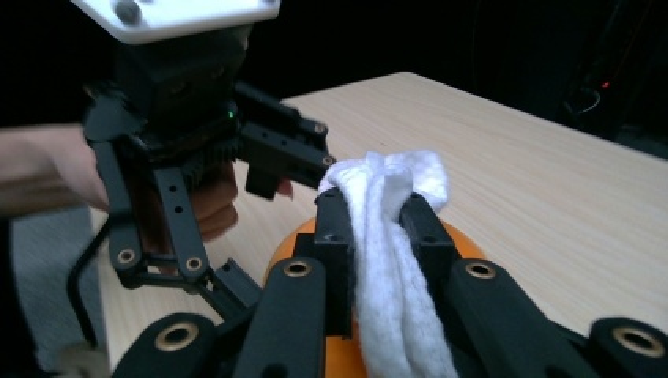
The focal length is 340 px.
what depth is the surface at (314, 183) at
0.178 m
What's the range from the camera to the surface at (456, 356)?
0.062 m
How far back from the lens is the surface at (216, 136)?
0.168 m
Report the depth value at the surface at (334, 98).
0.614 m
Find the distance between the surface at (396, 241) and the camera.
0.084 m
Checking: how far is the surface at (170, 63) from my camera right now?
0.133 m
